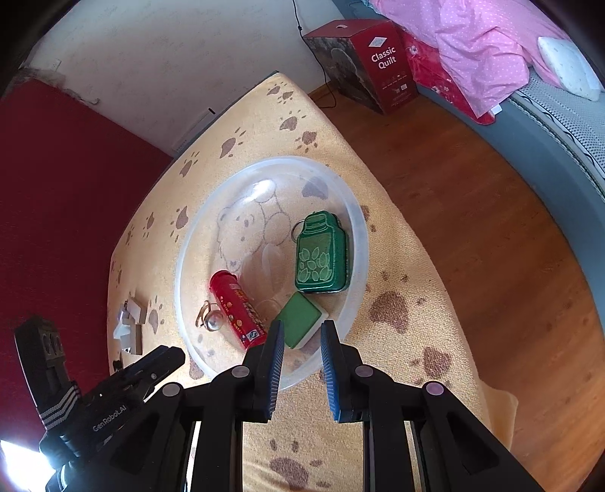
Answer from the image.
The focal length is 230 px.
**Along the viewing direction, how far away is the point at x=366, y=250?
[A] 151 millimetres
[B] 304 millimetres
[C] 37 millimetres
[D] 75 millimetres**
A

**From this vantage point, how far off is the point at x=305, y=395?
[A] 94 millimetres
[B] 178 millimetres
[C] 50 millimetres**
B

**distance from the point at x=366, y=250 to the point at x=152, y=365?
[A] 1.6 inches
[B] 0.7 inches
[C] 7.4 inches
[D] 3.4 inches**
C

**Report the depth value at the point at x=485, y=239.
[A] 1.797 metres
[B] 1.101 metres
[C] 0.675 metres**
C

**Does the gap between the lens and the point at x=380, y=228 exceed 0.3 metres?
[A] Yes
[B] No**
B

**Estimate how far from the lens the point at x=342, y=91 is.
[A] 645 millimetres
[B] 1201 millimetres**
B

